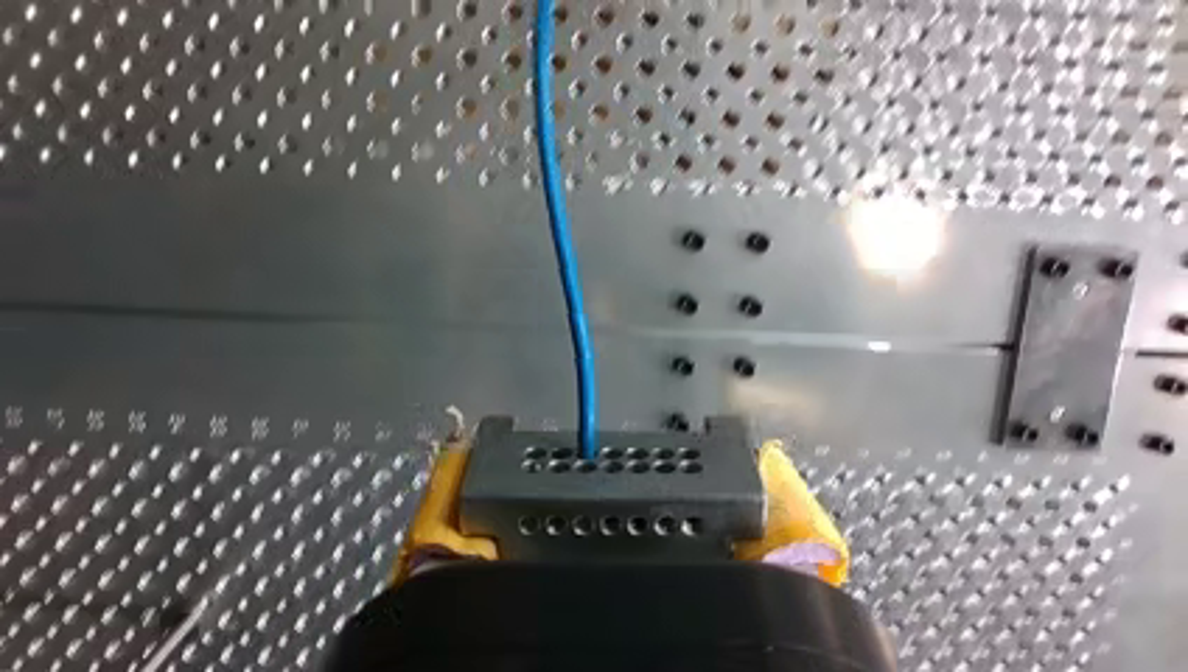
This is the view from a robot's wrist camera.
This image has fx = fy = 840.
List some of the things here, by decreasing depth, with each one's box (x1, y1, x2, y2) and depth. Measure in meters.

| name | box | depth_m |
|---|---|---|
| black bolt | [1009, 420, 1040, 445] | 0.416 |
| black bolt | [1065, 423, 1101, 448] | 0.415 |
| gray metal plate | [1000, 246, 1138, 448] | 0.402 |
| black bolt | [1098, 258, 1135, 280] | 0.397 |
| black bolt | [1040, 258, 1070, 280] | 0.396 |

